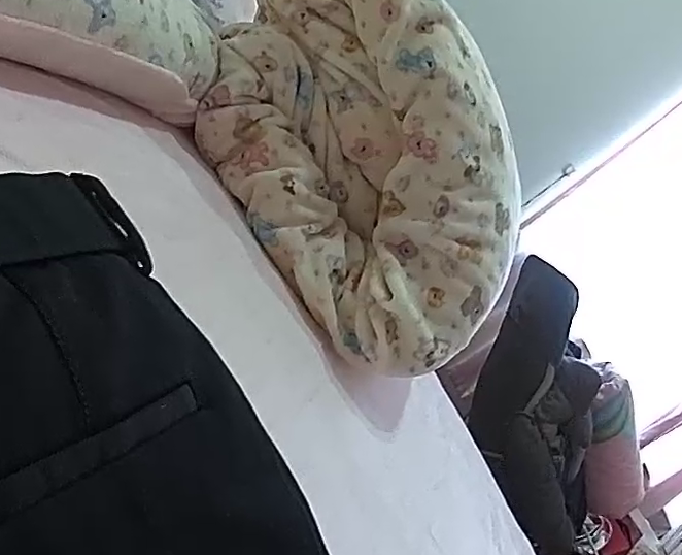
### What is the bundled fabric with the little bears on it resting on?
It is resting on a white, sheet-like surface.

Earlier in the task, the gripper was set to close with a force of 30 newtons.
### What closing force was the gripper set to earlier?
The gripper was set to close with a force of 30 newtons.

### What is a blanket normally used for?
Keeping a person warm

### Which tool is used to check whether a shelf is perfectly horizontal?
A spirit level

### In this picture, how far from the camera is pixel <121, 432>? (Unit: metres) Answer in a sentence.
Pixel <121, 432> lies at roughly 0.188 m from the camera.

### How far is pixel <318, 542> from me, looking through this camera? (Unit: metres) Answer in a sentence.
Pixel <318, 542> lies at roughly 0.279 m from the camera.

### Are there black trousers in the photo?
Yes, black trousers are in view on the left.

